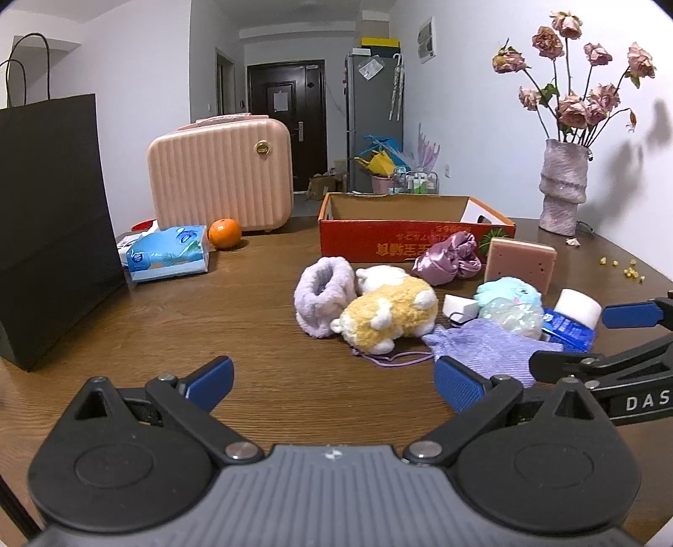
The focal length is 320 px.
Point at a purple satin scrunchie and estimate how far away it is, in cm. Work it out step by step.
Location: (452, 259)
Edges: (440, 242), (450, 281)
Span in pixels = sqrt((450 - 440)^2 + (281 - 242)^2) = 40 px
Real span ≈ 5.5 cm
Distance from the camera = focal length * real span / span in pixels = 320 * 5.5 / 40 = 44.0 cm
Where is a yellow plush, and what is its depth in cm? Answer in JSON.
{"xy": [389, 312], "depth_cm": 28.3}
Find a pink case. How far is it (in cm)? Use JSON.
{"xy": [211, 169], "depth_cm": 57.0}
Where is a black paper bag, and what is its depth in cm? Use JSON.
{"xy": [68, 244], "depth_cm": 31.9}
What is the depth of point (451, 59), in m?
1.55
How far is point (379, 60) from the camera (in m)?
2.55
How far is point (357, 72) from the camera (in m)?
2.61
